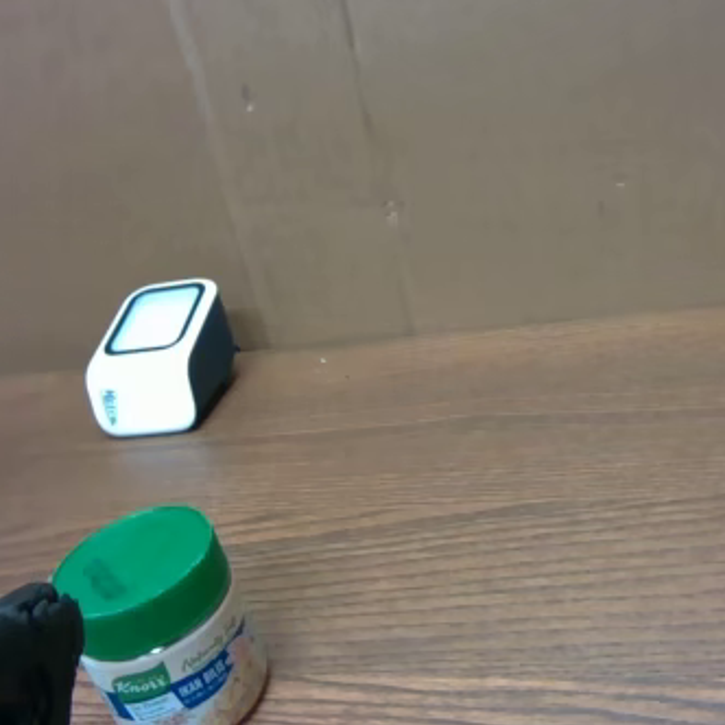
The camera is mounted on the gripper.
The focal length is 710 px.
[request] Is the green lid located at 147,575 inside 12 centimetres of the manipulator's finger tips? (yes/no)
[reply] No.
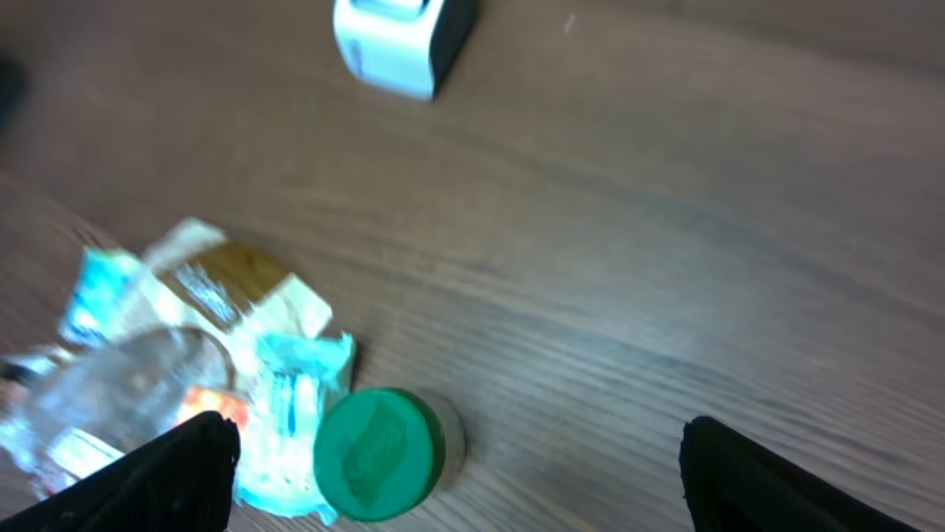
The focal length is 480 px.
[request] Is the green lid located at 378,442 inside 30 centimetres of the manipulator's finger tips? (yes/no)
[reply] Yes.
